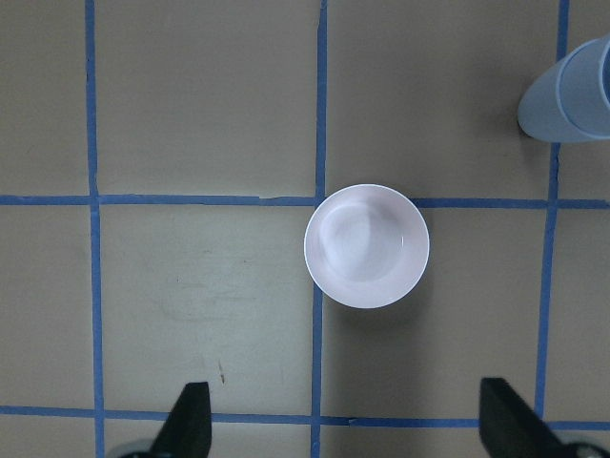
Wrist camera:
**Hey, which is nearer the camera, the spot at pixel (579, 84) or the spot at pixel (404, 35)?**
the spot at pixel (579, 84)

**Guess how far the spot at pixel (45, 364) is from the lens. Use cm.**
48.8cm

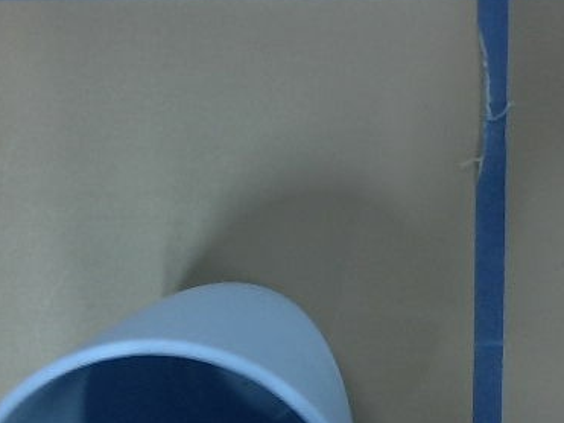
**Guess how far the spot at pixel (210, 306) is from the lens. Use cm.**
17.5cm

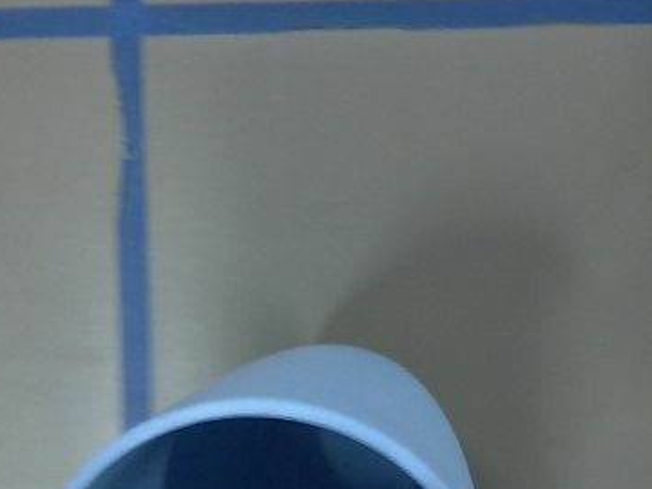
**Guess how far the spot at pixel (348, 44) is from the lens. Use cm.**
26.7cm

